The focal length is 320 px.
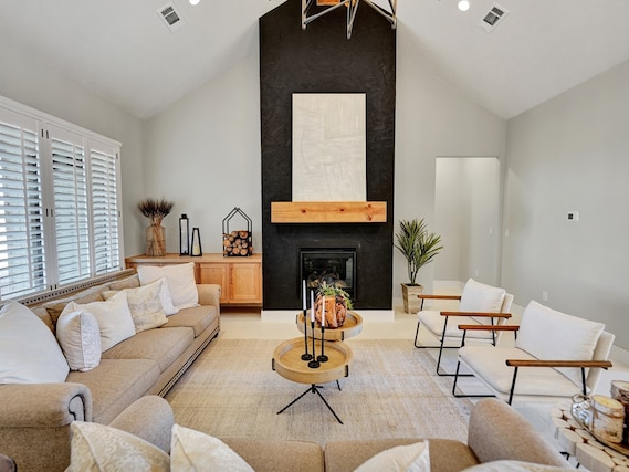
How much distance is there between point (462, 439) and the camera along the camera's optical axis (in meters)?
2.21

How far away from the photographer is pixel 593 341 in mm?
2067

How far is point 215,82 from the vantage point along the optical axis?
528 centimetres

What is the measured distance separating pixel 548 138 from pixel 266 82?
396cm

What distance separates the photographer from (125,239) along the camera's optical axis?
4805 mm

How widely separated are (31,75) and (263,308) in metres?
3.64

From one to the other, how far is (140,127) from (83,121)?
151 centimetres

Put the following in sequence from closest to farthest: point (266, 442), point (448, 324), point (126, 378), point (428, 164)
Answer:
point (266, 442) < point (126, 378) < point (448, 324) < point (428, 164)

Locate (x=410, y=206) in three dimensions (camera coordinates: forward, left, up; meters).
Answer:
(5.43, -1.62, 0.50)

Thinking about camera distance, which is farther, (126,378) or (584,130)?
(584,130)

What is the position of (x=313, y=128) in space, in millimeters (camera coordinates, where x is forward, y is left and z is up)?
(4590, 16, 1531)

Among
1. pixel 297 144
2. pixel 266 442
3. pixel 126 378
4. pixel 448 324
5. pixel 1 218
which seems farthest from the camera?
pixel 297 144

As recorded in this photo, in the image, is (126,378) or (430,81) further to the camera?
(430,81)

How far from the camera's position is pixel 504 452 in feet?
4.05

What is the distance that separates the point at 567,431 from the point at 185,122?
576cm

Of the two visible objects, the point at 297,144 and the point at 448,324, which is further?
the point at 297,144

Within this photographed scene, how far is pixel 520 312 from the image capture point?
494 cm

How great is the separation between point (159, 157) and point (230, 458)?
17.5 feet

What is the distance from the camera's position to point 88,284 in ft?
11.7

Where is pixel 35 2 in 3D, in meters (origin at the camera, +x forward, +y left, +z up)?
(2.64, 2.28, 1.91)

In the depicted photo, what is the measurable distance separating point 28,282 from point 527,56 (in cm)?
575

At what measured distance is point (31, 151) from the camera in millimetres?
2871

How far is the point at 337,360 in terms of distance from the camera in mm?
2445
